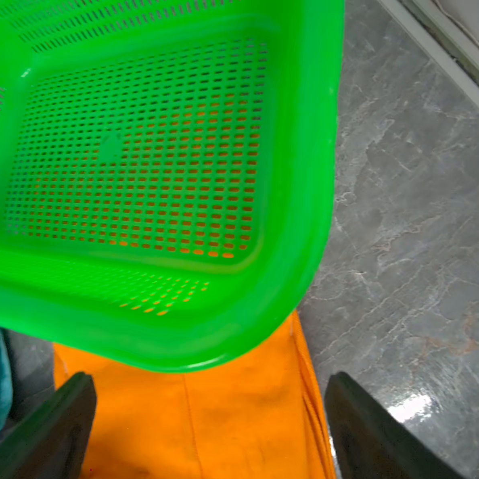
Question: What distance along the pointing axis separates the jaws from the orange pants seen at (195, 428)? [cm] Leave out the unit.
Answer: 6.5

